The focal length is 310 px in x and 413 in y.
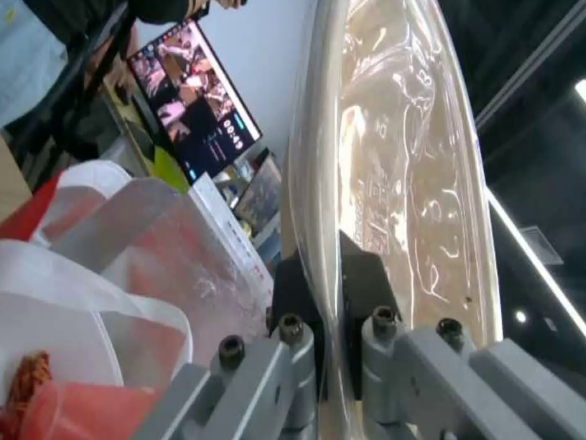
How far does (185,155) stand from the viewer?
1.454 m

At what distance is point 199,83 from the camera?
1.533 metres

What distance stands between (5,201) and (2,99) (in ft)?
0.988

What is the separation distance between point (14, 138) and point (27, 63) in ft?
0.752

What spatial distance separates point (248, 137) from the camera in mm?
1489

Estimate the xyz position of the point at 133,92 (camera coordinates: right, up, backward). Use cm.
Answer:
(-78.7, 47.6, -154.9)

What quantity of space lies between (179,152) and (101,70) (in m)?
0.411

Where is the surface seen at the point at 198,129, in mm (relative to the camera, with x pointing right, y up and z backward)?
(-441, 321, -1483)

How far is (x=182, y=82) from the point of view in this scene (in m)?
1.529

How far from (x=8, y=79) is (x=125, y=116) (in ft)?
2.365

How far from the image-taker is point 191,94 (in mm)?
1519

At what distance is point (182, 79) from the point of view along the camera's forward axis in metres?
1.534

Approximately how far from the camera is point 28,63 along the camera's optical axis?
29.15 inches

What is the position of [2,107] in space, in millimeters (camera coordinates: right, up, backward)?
(-688, 200, -745)

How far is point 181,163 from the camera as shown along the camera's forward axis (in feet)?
4.745

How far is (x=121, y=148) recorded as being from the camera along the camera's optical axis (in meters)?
1.434
